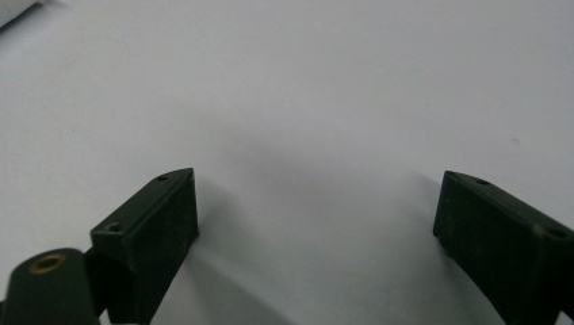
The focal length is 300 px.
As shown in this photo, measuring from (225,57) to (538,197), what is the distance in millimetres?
142

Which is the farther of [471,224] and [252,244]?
[252,244]

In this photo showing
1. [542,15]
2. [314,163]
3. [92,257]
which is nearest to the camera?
[92,257]

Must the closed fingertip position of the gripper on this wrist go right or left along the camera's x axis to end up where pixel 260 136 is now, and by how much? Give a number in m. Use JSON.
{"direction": "left", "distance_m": 0.019}

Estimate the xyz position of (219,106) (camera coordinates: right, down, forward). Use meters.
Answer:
(-0.029, -0.024, 0.126)

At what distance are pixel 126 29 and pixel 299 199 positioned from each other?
12.7cm

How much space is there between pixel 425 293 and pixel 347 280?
0.025 metres

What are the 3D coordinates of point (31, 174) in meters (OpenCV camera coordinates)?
(-0.096, 0.004, 0.110)

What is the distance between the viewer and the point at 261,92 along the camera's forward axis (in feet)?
0.426

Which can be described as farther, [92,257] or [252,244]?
[252,244]

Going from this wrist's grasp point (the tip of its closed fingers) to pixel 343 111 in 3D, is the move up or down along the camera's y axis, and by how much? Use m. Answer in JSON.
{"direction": "up", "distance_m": 0.028}

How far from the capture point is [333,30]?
0.150 m

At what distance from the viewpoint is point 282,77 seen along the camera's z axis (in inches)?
5.27

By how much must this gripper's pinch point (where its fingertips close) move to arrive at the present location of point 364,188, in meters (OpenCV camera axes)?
(0.020, 0.003, -0.002)

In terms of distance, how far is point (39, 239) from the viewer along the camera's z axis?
9.9cm

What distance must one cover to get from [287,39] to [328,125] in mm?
54

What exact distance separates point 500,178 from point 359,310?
7.5 centimetres

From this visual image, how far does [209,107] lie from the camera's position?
0.412 feet

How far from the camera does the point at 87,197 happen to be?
106 millimetres

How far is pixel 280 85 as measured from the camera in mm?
132

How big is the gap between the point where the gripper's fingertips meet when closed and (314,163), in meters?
0.007

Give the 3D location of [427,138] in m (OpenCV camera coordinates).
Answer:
(0.057, -0.010, 0.120)

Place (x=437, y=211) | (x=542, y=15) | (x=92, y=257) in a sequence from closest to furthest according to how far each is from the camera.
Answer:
(x=92, y=257), (x=437, y=211), (x=542, y=15)

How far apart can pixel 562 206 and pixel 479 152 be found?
3.3 cm

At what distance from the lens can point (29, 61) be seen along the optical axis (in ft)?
0.455

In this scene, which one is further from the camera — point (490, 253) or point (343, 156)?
point (343, 156)

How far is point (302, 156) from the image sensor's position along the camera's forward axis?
115 millimetres
